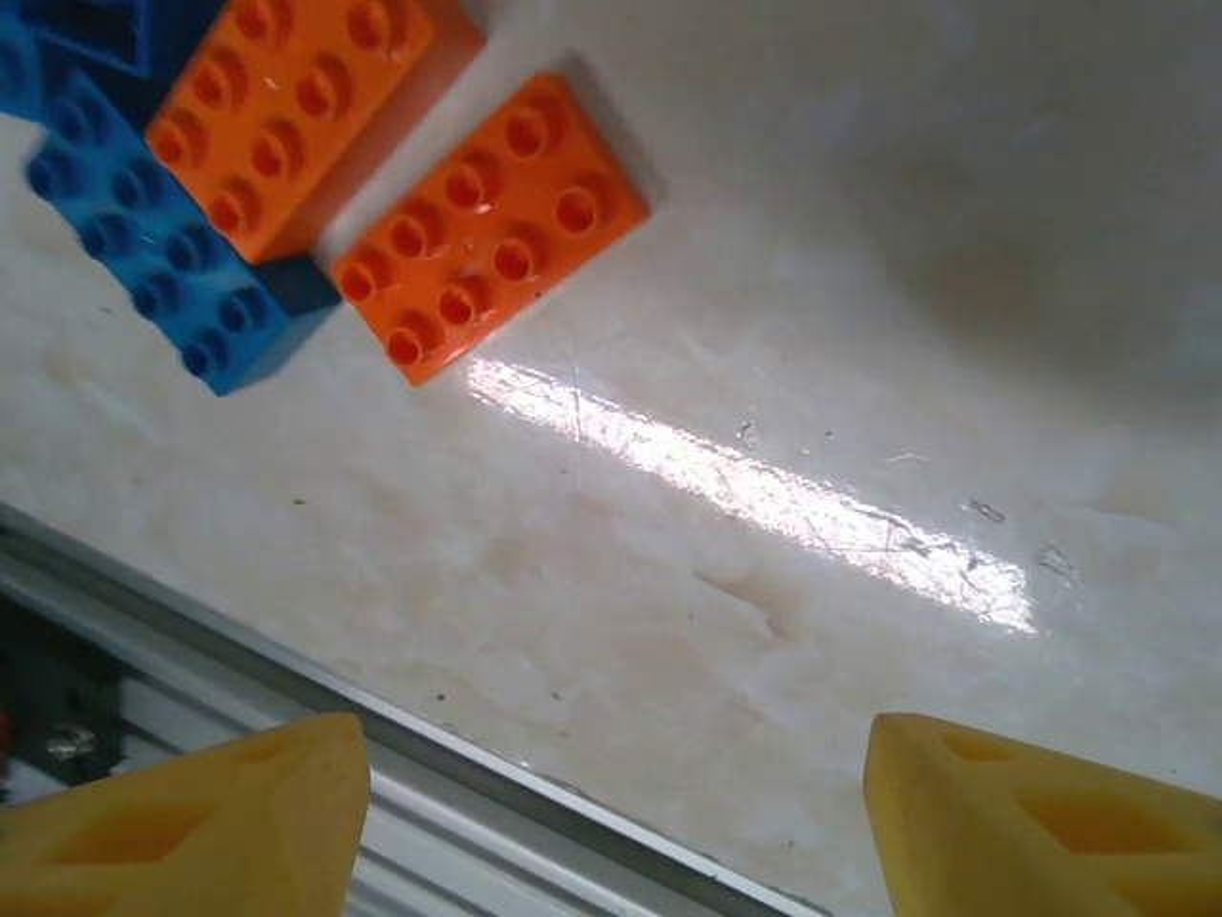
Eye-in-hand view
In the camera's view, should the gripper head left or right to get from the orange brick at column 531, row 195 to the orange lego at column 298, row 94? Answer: left
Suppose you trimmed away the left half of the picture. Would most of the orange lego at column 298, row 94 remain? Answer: no
